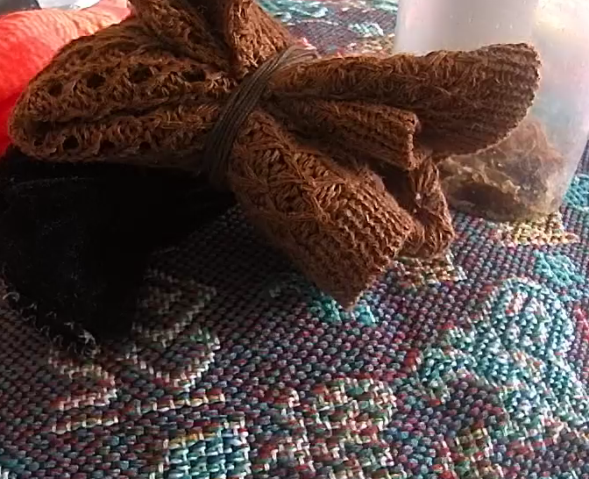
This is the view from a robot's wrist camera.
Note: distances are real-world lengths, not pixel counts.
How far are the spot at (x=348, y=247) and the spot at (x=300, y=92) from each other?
The distance is about 3.4 cm.
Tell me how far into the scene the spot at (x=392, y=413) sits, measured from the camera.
13.1 cm.
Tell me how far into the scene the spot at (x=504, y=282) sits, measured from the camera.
Looks like 16.9 cm.
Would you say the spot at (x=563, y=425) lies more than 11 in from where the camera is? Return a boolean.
false
